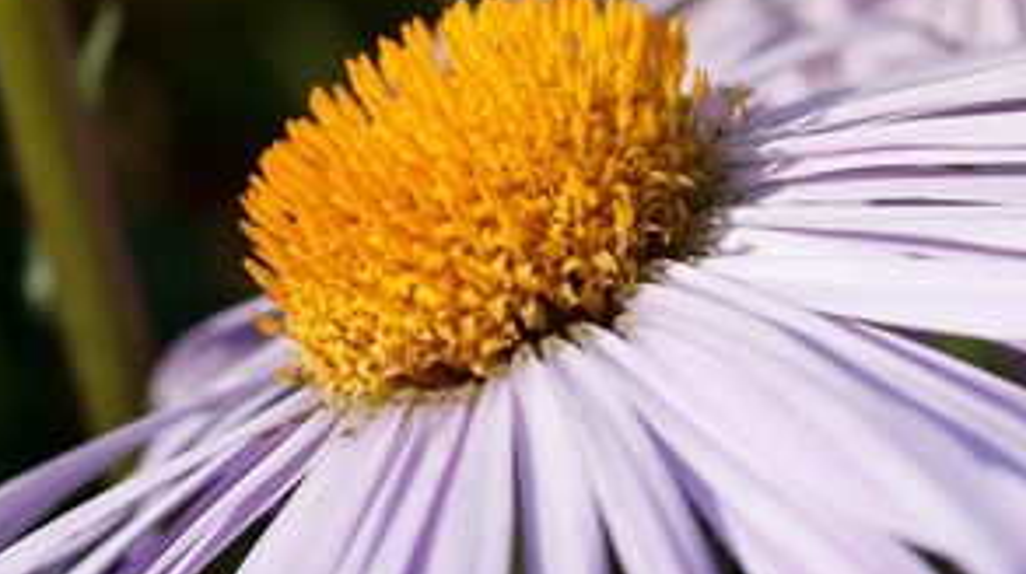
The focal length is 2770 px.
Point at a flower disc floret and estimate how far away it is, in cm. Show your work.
Position in the image: (477, 190)
Edges: (264, 323), (684, 57)
Apparent size = √((684 − 264)² + (323 − 57)²) = 497 px
Physical size ≈ 1.5 cm
Depth = focal length × physical size ÷ apparent size = 2770 × 1.5 ÷ 497 = 8.4 cm
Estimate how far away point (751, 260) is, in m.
0.080
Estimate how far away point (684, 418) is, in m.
0.074
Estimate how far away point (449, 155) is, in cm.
8.3
